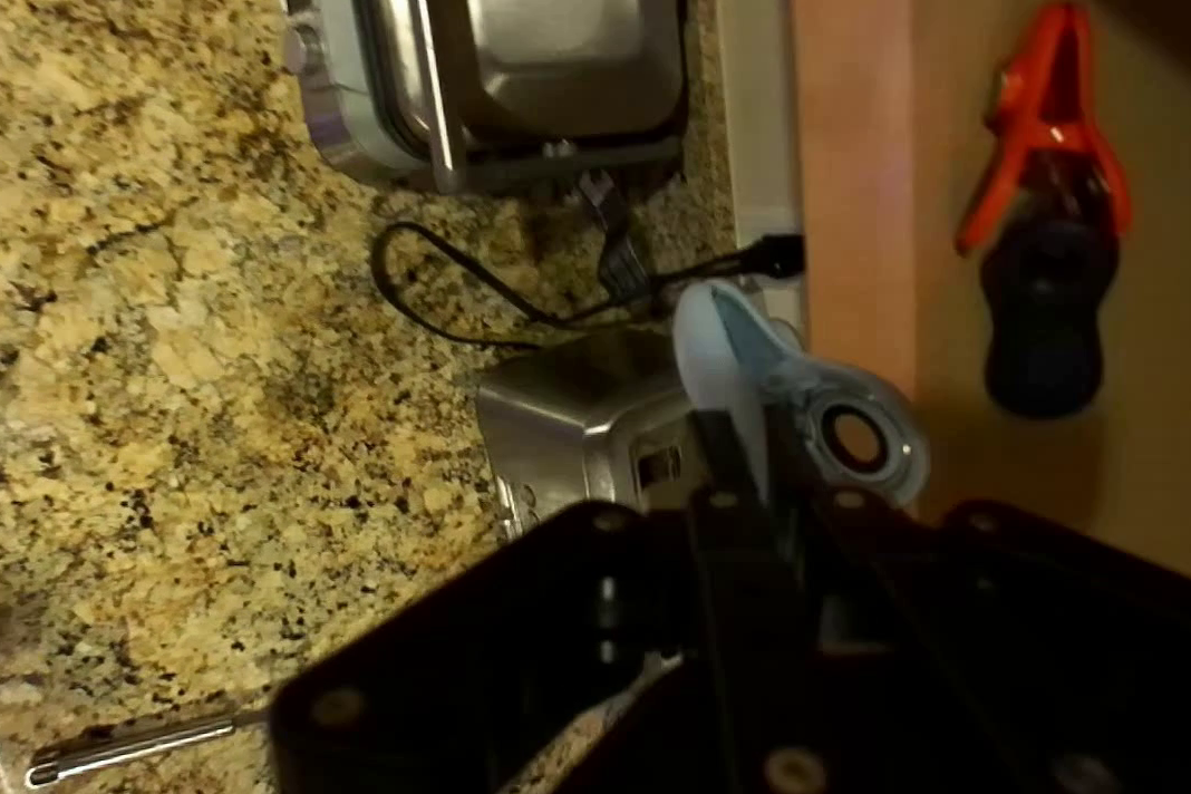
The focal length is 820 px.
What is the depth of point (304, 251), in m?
0.638
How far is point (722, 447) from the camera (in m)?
0.151
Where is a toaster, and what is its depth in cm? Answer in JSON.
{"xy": [435, 96], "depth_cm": 47.1}
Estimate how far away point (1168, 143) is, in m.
0.309
